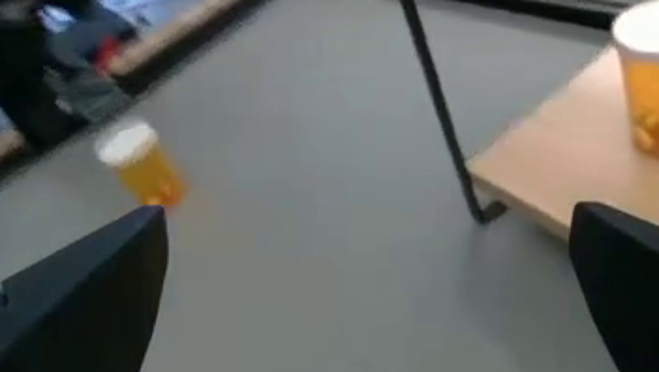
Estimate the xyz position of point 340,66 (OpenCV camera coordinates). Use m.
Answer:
(0.010, -0.112, 0.570)

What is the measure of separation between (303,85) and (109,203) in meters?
0.202

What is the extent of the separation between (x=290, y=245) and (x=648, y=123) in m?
0.234

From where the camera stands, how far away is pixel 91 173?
58.5 cm

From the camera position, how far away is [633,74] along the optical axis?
0.278 meters

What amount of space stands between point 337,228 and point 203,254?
0.101m

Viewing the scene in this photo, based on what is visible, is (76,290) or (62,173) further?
(62,173)

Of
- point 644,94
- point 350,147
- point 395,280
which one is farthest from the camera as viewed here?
point 350,147

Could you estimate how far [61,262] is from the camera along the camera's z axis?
0.084m

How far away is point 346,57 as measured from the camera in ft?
1.901

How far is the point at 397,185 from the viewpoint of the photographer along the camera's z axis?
43.0 cm

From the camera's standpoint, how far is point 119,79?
2.265 feet

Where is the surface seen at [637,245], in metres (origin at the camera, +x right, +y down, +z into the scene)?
(0.046, 0.009, 0.092)

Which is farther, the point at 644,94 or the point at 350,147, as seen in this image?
the point at 350,147

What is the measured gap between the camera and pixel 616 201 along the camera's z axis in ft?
0.965

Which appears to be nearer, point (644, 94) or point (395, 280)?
point (644, 94)

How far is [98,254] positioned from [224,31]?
674mm

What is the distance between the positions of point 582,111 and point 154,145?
313mm

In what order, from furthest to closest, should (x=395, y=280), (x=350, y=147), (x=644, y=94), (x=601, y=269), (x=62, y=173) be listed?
(x=62, y=173) → (x=350, y=147) → (x=395, y=280) → (x=644, y=94) → (x=601, y=269)

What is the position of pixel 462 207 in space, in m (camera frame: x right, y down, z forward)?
(0.085, 0.013, 0.396)

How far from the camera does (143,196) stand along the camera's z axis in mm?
495

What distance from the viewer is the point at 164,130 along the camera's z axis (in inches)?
23.57
